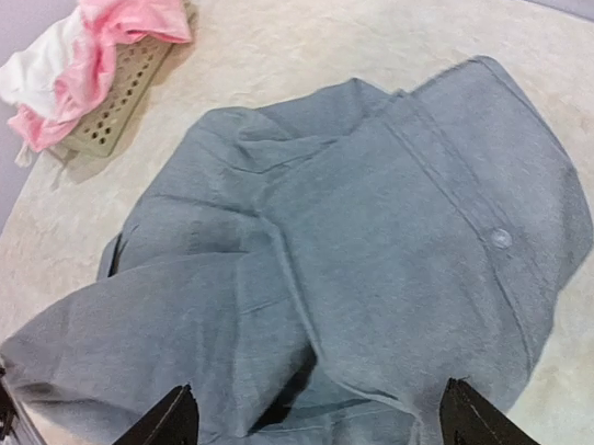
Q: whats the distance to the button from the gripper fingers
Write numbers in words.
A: Sixteen centimetres
